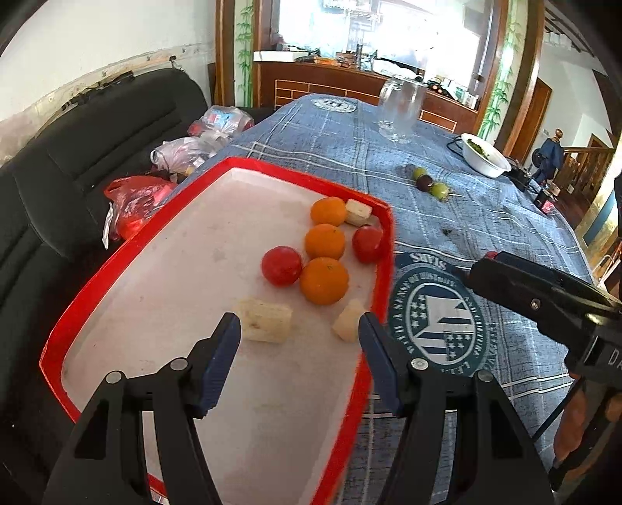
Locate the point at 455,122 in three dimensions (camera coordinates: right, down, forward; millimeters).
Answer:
(796, -676, 889)

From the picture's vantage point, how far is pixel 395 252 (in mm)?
227

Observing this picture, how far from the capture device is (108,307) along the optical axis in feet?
0.468

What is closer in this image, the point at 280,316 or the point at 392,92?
the point at 280,316

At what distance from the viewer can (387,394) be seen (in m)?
0.071

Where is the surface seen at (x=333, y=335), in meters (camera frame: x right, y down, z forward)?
(0.025, 0.058, 0.164)

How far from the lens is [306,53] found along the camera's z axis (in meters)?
0.952

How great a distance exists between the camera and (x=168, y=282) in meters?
0.173

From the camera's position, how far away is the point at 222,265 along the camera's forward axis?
0.631 ft

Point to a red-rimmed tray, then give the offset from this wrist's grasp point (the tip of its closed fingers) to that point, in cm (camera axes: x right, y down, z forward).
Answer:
(175,272), offset (-10.2, -2.0, 4.9)

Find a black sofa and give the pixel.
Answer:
(97, 128)

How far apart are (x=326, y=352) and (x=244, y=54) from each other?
1.602 m

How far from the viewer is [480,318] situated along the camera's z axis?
0.186 metres

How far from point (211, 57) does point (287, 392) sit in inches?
72.34

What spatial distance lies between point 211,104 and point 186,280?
1.651 metres

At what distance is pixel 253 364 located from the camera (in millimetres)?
143

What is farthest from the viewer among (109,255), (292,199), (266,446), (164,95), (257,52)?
(257,52)

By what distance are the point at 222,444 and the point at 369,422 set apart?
96mm

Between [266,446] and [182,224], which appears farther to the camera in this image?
[182,224]
